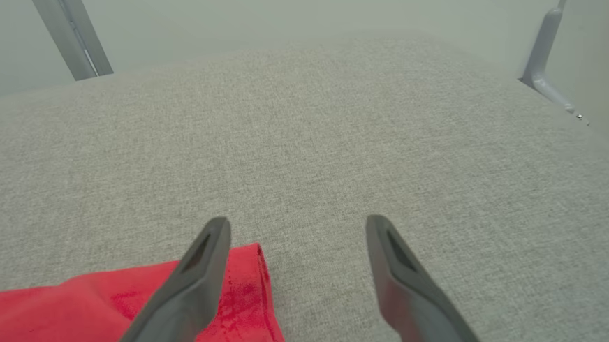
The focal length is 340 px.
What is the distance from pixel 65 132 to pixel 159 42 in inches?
17.96

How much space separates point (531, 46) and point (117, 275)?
1.016 metres

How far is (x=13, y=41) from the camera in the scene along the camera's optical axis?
1.890 ft

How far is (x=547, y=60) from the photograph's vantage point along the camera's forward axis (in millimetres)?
877

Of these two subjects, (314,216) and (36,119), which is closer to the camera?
(314,216)

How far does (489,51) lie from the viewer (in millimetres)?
846

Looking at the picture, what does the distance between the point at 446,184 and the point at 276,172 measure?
0.333 ft

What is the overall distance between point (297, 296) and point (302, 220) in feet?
0.146

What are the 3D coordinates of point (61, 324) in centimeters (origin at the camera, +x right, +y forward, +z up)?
(-9.4, 12.2, -5.9)

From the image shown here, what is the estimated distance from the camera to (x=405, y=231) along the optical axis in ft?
0.592

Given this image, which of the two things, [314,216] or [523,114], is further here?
[523,114]

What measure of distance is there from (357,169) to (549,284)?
4.42 inches

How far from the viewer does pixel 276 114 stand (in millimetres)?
267

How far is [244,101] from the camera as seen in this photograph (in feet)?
0.930

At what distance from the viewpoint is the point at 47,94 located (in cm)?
33.9

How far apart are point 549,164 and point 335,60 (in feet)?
0.666

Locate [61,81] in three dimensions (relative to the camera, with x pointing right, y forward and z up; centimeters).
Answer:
(-46.1, 63.3, 17.2)

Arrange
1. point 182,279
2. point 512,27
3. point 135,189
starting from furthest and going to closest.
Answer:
point 512,27 > point 135,189 > point 182,279

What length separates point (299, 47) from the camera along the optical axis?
1.266ft

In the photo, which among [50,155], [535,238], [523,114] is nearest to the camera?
[535,238]

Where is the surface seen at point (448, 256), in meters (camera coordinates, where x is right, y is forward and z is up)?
(0.070, 0.169, -0.042)

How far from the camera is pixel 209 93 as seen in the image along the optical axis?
0.976ft

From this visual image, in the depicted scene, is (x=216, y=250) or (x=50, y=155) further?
(x=50, y=155)
